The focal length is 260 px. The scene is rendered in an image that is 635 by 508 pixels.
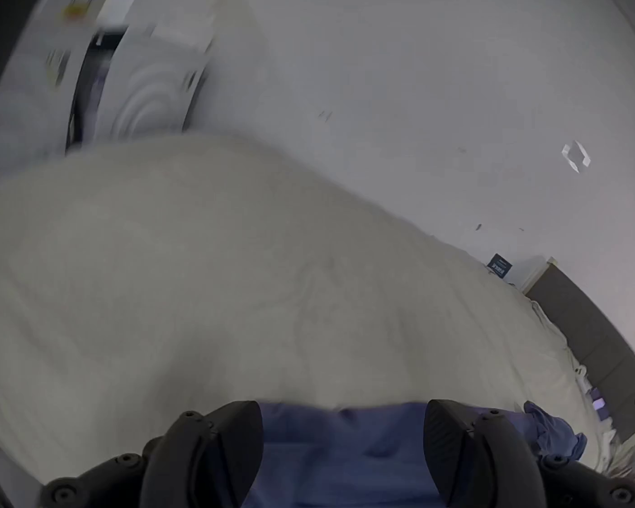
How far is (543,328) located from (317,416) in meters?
1.299

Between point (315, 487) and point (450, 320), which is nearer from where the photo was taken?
point (315, 487)

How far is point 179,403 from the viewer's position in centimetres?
15.7

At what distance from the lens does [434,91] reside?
976 mm

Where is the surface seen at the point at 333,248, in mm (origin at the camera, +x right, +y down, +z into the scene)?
(30, -11, 496)

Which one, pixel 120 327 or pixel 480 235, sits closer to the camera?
pixel 120 327

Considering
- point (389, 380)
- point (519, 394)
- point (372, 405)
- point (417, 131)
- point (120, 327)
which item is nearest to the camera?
point (120, 327)

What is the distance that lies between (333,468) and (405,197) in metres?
1.231

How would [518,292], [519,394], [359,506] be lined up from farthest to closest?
[518,292] → [519,394] → [359,506]

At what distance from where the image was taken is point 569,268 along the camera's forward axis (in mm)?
1253

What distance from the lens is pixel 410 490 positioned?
0.164 metres

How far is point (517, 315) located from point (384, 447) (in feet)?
3.167

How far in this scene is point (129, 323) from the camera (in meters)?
0.190

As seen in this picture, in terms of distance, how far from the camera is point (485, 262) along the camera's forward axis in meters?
1.326

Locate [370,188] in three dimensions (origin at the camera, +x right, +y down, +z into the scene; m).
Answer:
(0.253, -0.325, 1.216)

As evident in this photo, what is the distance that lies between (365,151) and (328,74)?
407 mm

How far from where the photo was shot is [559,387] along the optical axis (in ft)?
1.616

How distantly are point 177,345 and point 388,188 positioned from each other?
1185 mm

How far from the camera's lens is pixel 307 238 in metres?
0.482

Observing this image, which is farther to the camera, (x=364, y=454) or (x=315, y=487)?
(x=364, y=454)

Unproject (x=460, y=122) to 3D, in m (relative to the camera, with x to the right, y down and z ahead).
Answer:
(0.665, -0.666, 1.021)

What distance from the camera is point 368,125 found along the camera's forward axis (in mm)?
1088

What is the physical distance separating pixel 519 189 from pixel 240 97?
4.990ft
